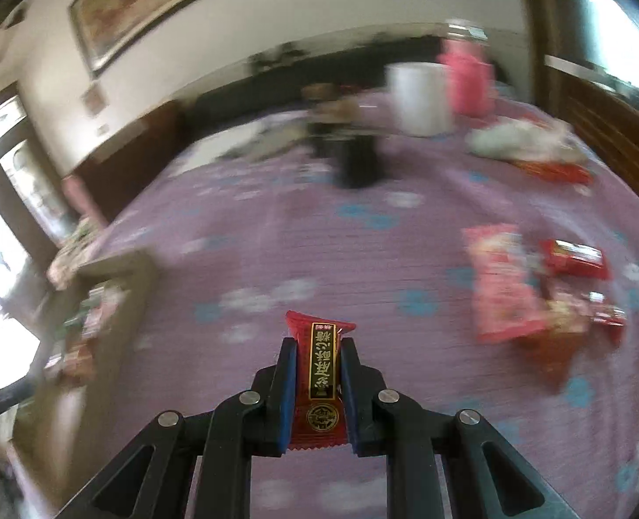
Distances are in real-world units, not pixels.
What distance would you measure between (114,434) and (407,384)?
232 millimetres

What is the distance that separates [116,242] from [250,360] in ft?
1.209

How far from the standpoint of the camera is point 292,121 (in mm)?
501

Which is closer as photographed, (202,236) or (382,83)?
(202,236)

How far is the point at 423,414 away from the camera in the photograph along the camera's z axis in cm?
6.5

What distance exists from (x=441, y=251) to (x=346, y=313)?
0.289ft

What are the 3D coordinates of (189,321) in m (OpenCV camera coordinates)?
(-0.111, 0.052, 0.208)

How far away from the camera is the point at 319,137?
1.102ft

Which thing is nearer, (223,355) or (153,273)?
(223,355)

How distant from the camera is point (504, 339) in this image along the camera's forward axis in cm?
13.2

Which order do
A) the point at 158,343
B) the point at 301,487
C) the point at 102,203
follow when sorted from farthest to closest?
1. the point at 102,203
2. the point at 158,343
3. the point at 301,487

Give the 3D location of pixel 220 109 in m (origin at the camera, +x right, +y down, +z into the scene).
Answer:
(-0.575, -0.901, 1.349)

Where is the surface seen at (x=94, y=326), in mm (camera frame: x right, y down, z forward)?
(-251, 70, 216)

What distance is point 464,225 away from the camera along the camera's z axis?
0.204m

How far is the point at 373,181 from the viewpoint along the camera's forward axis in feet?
0.881

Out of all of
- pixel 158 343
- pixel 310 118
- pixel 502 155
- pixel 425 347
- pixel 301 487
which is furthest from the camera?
pixel 310 118

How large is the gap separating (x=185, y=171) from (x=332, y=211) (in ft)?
1.336

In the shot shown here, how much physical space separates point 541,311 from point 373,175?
20.3cm

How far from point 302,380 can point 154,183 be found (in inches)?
23.77

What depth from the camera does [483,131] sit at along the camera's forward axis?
24.1cm

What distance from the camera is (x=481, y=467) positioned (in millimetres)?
41

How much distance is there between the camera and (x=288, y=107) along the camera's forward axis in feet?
4.188

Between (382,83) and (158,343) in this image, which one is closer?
(158,343)
